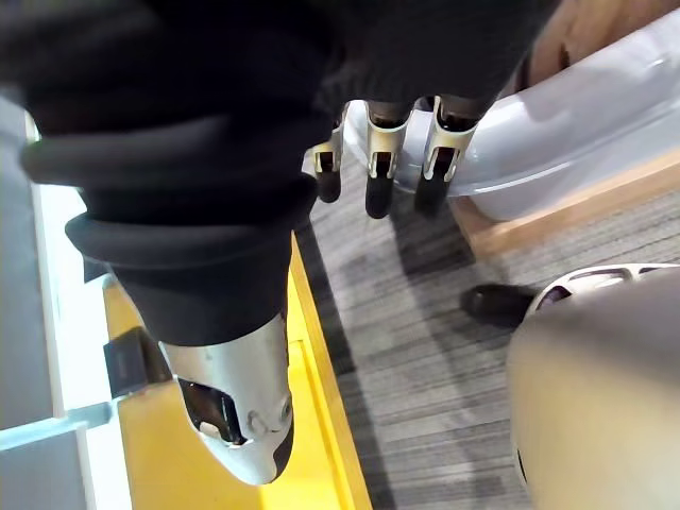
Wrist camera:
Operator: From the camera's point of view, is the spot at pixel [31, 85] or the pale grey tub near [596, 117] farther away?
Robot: pale grey tub near [596, 117]
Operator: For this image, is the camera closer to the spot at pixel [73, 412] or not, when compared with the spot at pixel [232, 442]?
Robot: Nope.
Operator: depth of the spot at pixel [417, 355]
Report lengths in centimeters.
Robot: 61.3
